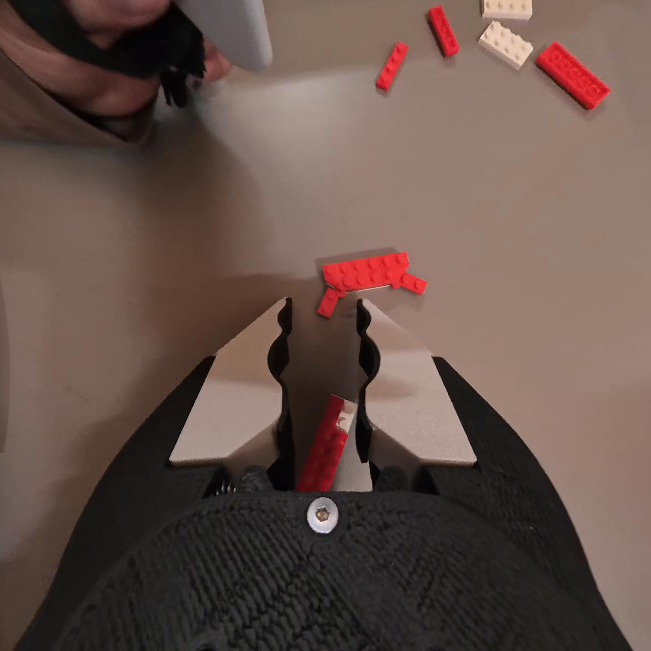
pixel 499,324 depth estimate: 16.1 cm.
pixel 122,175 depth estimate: 16.3 cm.
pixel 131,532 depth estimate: 5.1 cm.
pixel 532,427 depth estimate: 15.6 cm.
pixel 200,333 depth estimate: 15.5 cm.
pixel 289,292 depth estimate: 16.0 cm.
